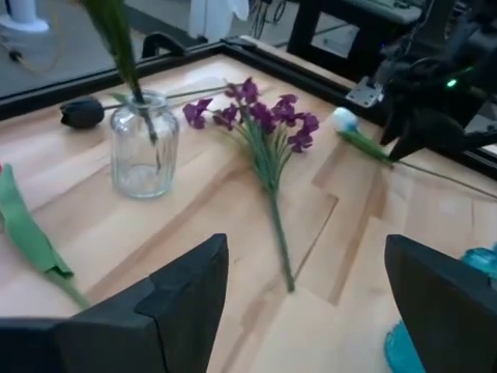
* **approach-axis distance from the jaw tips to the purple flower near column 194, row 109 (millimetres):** 379
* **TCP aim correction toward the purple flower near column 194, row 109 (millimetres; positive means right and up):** -129, 1
